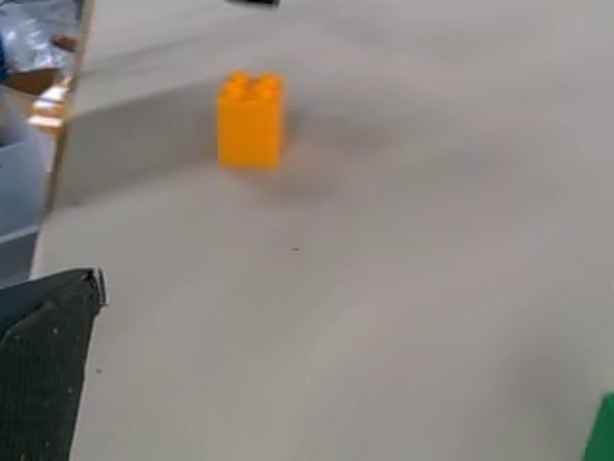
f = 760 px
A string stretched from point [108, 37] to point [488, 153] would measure 28 cm.
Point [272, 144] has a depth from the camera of 38 cm.
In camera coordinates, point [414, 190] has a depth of 37 cm.
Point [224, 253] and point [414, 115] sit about 16 cm from each other.
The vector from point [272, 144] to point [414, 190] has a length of 7 cm.
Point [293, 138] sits 41 cm from the camera.
